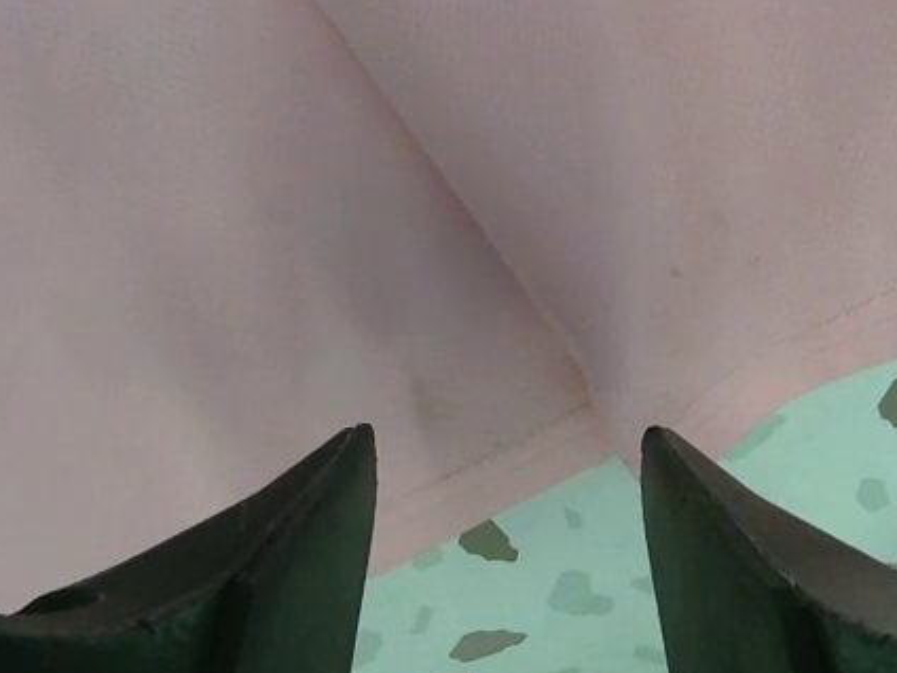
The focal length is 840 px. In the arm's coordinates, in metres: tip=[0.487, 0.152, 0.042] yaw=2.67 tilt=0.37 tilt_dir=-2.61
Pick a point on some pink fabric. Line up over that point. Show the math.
Pink fabric: at (513, 147)
Spot straight below the gripper: (477, 351)
Error right in the image ≈ 0.007 m
Error up in the image ≈ 0.044 m
Image right, in the arm's axes = (cos(yaw), sin(yaw)) = (cos(2.67), sin(2.67)) = (-0.891, 0.454)
Image up, in the arm's axes = (-sin(yaw), cos(yaw)) = (-0.454, -0.891)
Move = error right × image right + error up × image up = 0.007 × (-0.891, 0.454) + 0.044 × (-0.454, -0.891) = (-0.026, -0.036) m
New position = tip + move = (0.487, 0.152) + (-0.026, -0.036) = (0.461, 0.116) m
Length of the move = √((-0.026)² + (-0.036)²) = 0.044 m
Already lined up (within 0.02 m)? 0.044 ≥ 0.02, so no
